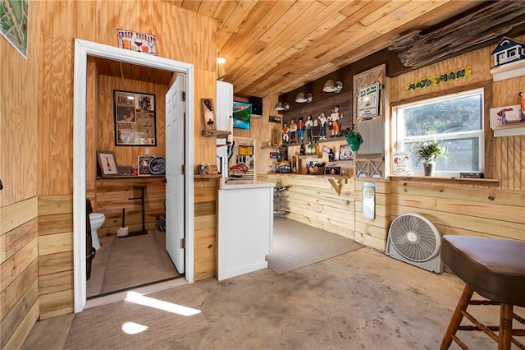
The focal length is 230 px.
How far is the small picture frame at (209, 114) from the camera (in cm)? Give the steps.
Opposite edges: (206, 98), (210, 129)
True span ~ 30.6 cm
Span in pixels = sqrt((210 - 206)**2 + (129 - 98)**2) = 31 px
Distance from the camera = focal length * true span / span in pixels = 230 * 30.6 / 31 = 227.0 cm
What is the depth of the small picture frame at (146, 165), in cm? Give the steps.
Opposite edges: (146, 155), (146, 175)
True span ~ 34.3 cm
Span in pixels = 175 - 155 = 20 px
Distance from the camera = focal length * true span / span in pixels = 230 * 34.3 / 20 = 394.4 cm
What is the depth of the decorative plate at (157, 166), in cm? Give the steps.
Opposite edges: (157, 156), (157, 175)
True span ~ 32.5 cm
Span in pixels = 175 - 156 = 19 px
Distance from the camera = focal length * true span / span in pixels = 230 * 32.5 / 19 = 393.4 cm
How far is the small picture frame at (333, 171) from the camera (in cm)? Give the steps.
Opposite edges: (324, 170), (341, 170)
True span ~ 27.1 cm
Span in pixels = 341 - 324 = 17 px
Distance from the camera = focal length * true span / span in pixels = 230 * 27.1 / 17 = 366.6 cm
